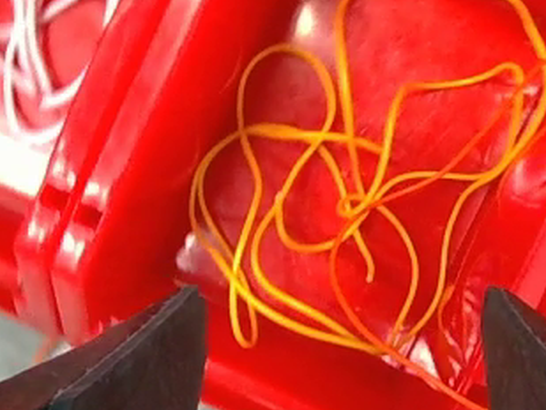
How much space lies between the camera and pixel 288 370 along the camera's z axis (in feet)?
0.76

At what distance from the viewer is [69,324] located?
0.711 feet

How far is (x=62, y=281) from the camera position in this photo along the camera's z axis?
0.632ft

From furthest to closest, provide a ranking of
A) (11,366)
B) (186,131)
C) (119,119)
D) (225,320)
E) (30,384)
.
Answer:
(11,366)
(225,320)
(186,131)
(119,119)
(30,384)

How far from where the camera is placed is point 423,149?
0.24 metres

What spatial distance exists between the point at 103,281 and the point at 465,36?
0.474ft

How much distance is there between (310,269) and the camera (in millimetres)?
256

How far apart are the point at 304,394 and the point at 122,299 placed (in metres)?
0.07

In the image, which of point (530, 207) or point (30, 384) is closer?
point (30, 384)

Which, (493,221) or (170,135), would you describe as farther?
(493,221)

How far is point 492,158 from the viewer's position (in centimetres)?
24.0

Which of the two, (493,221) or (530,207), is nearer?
(530,207)

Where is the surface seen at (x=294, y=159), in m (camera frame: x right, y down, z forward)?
(0.008, -0.016, 0.249)

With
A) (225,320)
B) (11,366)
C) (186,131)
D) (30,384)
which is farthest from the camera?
(11,366)

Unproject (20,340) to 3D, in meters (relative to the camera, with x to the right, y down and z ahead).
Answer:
(-0.094, 0.051, 0.275)

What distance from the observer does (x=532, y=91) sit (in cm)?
21.4

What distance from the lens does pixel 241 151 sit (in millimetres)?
253

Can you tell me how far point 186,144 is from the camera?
216 millimetres

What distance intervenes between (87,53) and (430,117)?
123 mm

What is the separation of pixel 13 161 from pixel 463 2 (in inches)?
6.72

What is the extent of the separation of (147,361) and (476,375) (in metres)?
0.10

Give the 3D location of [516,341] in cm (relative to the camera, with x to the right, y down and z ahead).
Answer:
(4.0, 2.3, 11.0)

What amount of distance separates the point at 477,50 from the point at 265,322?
12.2 centimetres
